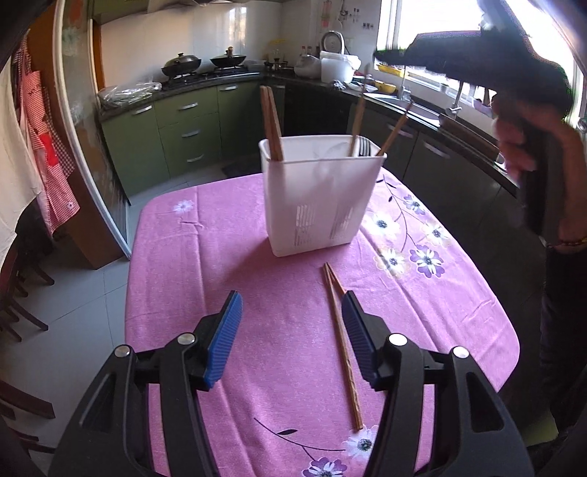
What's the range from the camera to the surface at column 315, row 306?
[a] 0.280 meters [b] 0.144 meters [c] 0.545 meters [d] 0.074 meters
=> a
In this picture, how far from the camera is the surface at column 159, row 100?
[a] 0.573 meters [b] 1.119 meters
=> b
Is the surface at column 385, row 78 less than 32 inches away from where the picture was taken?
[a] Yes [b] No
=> b
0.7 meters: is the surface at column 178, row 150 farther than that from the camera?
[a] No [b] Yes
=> b
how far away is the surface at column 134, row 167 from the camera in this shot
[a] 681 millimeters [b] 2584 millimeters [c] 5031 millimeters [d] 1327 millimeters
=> d
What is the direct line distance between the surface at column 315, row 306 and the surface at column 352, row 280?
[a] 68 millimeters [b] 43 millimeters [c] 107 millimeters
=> a
